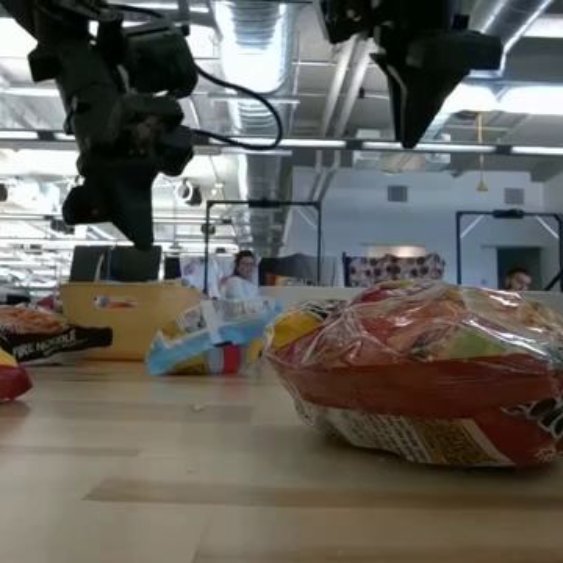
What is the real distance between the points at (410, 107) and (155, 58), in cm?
25.3
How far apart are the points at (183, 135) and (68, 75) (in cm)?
11.5
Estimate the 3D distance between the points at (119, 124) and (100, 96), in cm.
8.7
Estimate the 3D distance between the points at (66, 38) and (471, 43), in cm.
37.7
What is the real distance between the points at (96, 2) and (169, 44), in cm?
7.3
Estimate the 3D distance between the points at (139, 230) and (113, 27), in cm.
19.8
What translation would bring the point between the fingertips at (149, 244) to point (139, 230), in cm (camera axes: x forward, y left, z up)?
-0.8, 0.6, 1.2
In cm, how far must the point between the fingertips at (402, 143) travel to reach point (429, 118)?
3.9
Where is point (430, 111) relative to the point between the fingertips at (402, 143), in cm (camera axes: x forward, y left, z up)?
-3.9, -1.3, 1.5
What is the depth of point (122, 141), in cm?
44.4
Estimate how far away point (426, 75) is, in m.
0.332
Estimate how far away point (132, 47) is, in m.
0.491
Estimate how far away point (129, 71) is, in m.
0.497
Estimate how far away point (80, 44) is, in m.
0.475
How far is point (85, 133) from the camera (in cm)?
45.8
